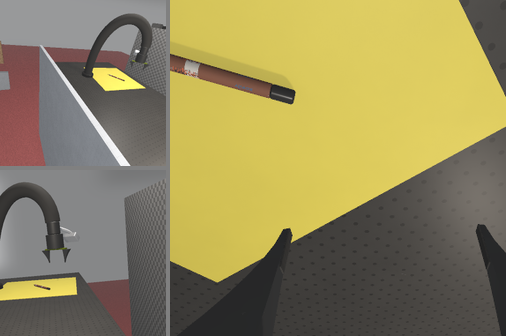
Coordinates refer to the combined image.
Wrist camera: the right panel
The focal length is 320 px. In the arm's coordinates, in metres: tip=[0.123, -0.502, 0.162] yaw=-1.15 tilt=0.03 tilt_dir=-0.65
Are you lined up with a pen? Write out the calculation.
Pen: at (194, 69)
Spot straight below the gripper: (376, 94)
Gap right in the image ≈ -0.108 m
Gap up in the image ≈ 0.024 m
Image right, in the arm's axes = (cos(yaw), sin(yaw)) = (cos(-1.15), sin(-1.15)) = (0.408, -0.913)
Image up, in the arm's axes = (-sin(yaw), cos(yaw)) = (0.913, 0.408)
Move = gap right * image right + gap up * image up = -0.108 * (0.408, -0.913) + 0.024 * (0.913, 0.408) = (-0.022, 0.108) m
Goal = tip + move = (0.123, -0.502) + (-0.022, 0.108) = (0.101, -0.394) m
Length of the move = sqrt((-0.022)^2 + 0.108^2) = 0.110 m
Lined up (within 0.02 m)? 0.110 >= 0.02, so no
